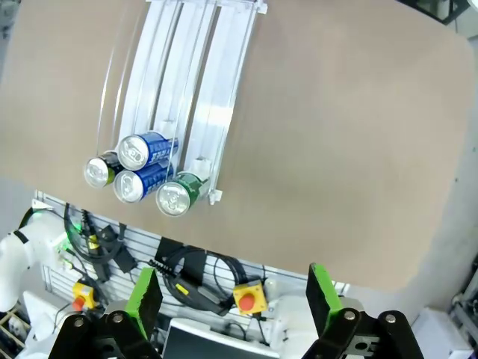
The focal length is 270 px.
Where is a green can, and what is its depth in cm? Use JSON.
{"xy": [178, 194], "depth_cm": 37.7}
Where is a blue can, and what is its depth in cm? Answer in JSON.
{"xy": [131, 186], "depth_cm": 38.4}
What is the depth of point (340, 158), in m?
0.474
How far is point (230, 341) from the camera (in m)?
0.722
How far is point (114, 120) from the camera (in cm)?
51.0
